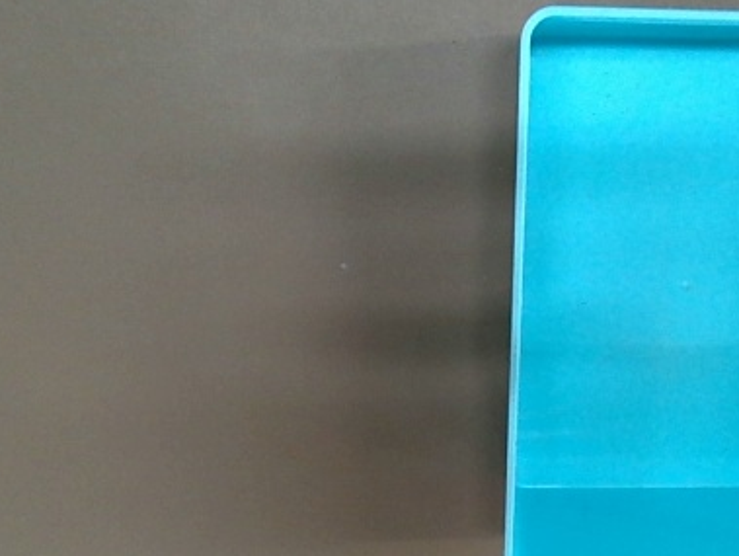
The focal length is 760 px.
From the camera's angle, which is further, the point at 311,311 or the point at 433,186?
the point at 311,311

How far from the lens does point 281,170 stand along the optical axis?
0.469 metres

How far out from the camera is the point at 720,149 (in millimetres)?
437

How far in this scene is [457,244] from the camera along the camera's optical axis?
0.472m

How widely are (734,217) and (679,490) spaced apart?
196 mm

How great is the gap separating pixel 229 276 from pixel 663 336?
282mm

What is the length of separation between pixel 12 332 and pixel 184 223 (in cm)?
13.8

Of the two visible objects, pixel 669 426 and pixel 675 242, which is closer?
pixel 675 242

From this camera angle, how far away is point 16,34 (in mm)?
461

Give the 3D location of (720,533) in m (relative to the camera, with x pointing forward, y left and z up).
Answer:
(0.455, -0.229, -0.167)

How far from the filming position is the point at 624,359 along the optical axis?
0.481 meters

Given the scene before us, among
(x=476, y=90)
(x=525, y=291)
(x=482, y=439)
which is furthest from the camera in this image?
(x=482, y=439)

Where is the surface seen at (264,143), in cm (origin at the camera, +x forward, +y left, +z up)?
(46.5, 6.0, 7.8)

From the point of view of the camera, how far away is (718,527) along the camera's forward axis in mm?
459

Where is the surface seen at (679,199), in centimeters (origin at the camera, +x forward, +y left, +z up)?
(44.8, -19.0, 4.8)

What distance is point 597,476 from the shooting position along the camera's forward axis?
508 mm

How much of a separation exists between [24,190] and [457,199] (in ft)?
0.851

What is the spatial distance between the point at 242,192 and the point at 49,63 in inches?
4.92

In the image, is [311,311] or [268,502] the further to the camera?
[268,502]

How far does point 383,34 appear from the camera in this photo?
44.1cm

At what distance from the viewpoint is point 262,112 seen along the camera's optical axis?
0.460 m

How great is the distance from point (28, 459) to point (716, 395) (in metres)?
0.475

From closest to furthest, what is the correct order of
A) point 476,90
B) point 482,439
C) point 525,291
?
point 476,90, point 525,291, point 482,439
